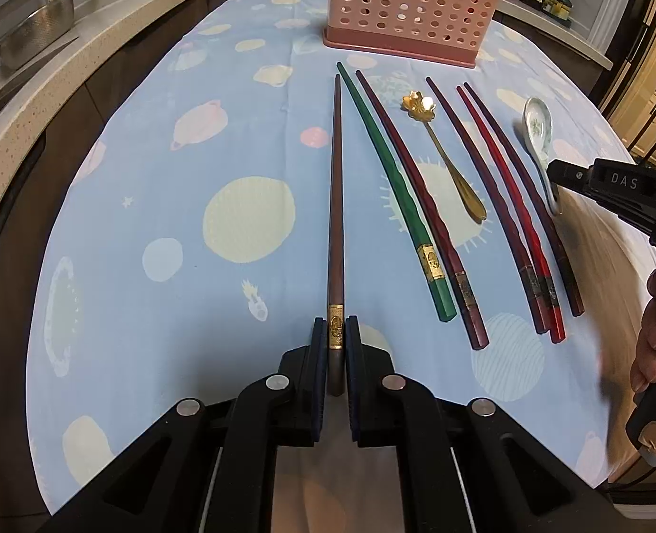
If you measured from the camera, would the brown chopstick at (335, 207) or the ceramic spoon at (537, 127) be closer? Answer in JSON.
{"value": "brown chopstick"}

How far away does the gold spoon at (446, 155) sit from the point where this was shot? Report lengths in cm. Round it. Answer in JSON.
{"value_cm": 18}

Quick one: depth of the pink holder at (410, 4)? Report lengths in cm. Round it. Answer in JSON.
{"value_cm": 19}

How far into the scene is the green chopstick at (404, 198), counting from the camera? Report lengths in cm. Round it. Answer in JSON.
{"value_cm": 16}

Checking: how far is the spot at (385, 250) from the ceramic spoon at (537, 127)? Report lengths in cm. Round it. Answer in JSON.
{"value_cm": 21}

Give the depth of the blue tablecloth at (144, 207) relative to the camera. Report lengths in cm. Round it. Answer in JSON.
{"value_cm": 15}

